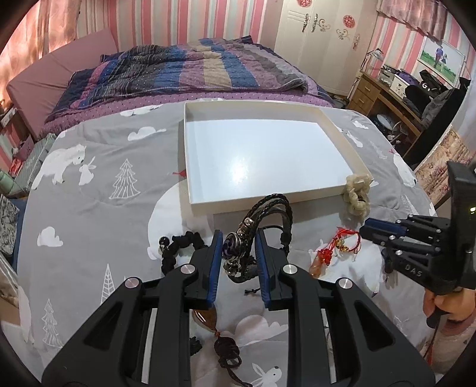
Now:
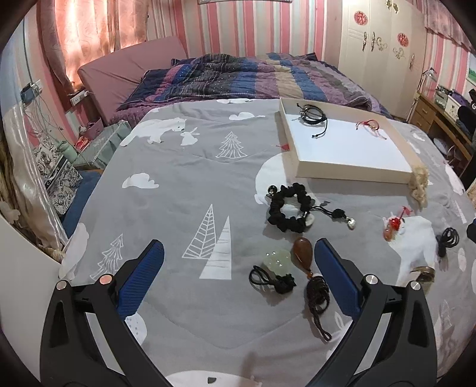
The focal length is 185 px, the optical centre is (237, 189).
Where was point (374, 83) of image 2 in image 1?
[312, 63]
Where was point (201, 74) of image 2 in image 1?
[127, 69]
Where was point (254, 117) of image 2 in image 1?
[154, 133]
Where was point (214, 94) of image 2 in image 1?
[137, 91]
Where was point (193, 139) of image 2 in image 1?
[90, 175]
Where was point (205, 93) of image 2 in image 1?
[127, 91]
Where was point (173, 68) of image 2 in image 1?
[99, 67]
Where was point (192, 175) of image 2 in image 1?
[88, 226]
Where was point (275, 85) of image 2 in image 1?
[202, 74]
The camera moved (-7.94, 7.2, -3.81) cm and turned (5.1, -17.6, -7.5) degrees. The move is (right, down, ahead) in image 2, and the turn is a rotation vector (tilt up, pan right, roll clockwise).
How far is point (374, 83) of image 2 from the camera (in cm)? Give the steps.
Match in image 1: (312, 63)
Lens distortion: too large to triangulate
Estimated depth ≈ 171.6 cm
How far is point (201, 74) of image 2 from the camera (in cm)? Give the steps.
Match in image 1: (127, 69)
Lens distortion: too large to triangulate
Estimated depth ≈ 141.0 cm
